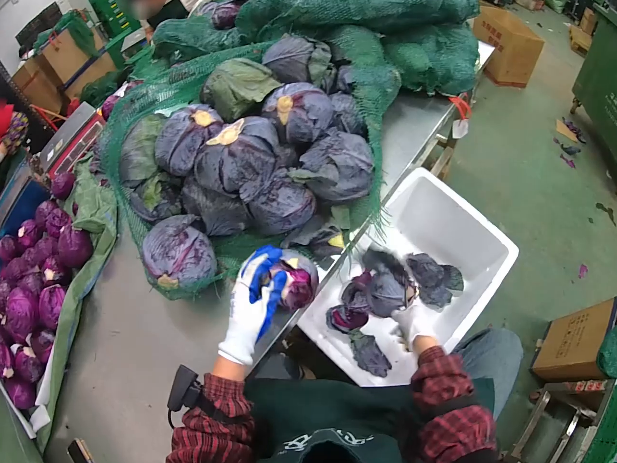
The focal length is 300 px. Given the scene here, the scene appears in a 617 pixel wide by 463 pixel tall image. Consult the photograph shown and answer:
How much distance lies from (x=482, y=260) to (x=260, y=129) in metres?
0.79

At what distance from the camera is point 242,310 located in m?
0.40

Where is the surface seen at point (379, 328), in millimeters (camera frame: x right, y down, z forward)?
(242, 331, 951)

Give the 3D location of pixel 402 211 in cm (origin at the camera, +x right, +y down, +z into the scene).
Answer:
(32.3, -7.1, 98.6)

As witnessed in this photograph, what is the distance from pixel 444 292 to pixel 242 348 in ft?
2.63

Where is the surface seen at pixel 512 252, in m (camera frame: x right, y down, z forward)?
(0.589, 0.053, 0.704)

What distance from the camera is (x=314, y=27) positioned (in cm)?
57.1

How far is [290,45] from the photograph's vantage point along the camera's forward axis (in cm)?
52.4

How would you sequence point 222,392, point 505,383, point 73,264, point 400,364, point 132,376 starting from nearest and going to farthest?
1. point 222,392
2. point 505,383
3. point 132,376
4. point 73,264
5. point 400,364

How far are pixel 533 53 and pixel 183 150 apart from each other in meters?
2.54

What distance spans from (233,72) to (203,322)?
0.48 meters

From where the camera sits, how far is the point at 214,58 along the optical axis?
545mm

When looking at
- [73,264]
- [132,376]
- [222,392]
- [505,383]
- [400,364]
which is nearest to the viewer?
[222,392]

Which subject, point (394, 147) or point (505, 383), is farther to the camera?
point (394, 147)

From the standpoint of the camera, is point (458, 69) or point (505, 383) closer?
point (505, 383)

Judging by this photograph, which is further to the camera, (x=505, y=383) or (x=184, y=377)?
(x=505, y=383)

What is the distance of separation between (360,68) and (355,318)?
0.76 meters

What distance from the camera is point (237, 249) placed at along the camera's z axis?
22.22 inches

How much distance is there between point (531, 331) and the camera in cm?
110.9

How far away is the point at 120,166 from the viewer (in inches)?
19.48

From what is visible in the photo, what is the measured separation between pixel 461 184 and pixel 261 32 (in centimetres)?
140.1

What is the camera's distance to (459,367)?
1.253ft

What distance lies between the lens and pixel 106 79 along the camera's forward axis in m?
2.13
